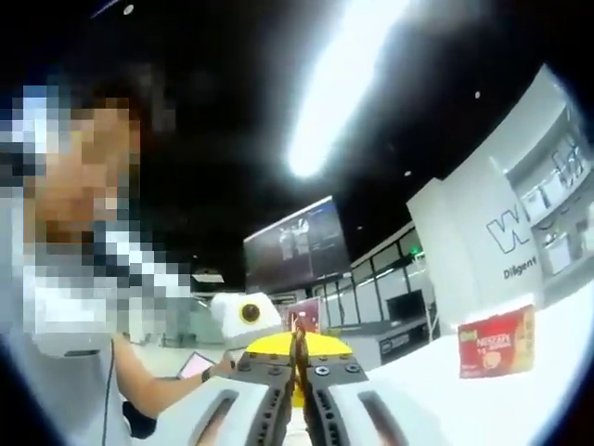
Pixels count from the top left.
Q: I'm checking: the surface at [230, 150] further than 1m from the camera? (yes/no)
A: yes
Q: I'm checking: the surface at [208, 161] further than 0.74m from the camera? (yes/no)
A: yes
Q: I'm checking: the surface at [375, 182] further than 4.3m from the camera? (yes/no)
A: no
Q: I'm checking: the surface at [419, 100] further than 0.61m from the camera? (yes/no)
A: yes
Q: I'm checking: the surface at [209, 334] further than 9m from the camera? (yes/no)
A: no
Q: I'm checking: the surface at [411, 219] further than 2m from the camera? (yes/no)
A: yes
